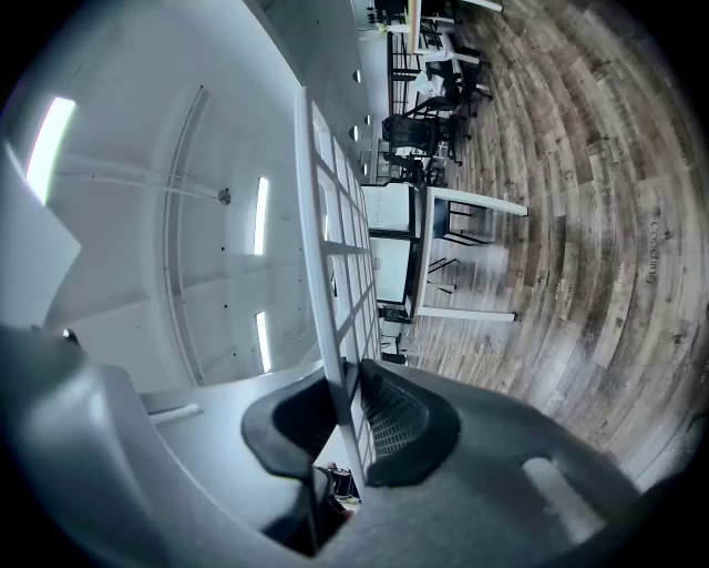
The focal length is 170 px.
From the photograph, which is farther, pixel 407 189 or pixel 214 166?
pixel 214 166

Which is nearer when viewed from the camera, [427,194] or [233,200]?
[427,194]

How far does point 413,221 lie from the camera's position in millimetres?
855

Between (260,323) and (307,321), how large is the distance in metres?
3.11

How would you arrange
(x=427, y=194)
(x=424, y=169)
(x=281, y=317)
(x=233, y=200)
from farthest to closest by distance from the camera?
(x=281, y=317) → (x=424, y=169) → (x=233, y=200) → (x=427, y=194)

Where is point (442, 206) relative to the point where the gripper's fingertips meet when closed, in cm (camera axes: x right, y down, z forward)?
(76.2, -67.2, 117.4)

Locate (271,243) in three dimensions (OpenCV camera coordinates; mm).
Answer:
(-1910, -812, 3579)

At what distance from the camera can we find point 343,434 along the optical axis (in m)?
0.08

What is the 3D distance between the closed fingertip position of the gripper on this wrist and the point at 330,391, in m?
0.03

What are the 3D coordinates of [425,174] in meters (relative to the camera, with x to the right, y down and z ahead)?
(1.364, -1.997, 2.768)

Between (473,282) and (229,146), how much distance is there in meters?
3.97

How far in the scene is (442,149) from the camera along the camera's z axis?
2.11 m

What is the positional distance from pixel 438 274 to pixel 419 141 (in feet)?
6.61

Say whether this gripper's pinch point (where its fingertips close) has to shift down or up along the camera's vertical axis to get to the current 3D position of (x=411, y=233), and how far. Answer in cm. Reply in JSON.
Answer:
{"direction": "up", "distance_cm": 29.5}

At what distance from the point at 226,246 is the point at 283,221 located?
1.71 m

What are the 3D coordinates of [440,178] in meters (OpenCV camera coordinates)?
(1.500, -1.767, 2.489)

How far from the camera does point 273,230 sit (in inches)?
139.51

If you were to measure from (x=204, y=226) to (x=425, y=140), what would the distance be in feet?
11.41

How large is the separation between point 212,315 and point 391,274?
2954 mm

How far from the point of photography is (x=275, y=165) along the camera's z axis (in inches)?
121.68

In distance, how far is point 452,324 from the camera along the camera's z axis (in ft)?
6.11

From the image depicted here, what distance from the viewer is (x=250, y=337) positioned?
3143 mm

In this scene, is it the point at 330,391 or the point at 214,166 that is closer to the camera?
the point at 330,391

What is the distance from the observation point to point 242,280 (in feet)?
9.34

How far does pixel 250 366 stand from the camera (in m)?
3.12

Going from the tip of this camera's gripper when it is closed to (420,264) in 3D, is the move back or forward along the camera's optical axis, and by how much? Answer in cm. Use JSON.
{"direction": "forward", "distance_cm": 77.0}

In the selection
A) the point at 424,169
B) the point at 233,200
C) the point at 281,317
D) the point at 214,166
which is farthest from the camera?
the point at 281,317
